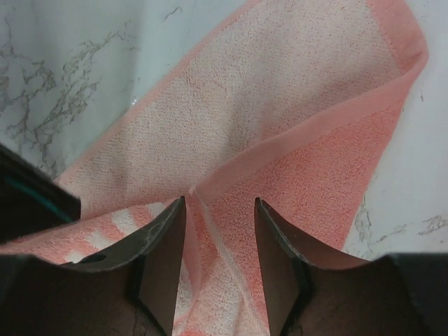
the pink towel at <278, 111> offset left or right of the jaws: 38 millimeters right
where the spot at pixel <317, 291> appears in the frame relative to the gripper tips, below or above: below
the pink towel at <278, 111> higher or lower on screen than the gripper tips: higher
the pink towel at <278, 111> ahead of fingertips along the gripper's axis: 58 millimeters
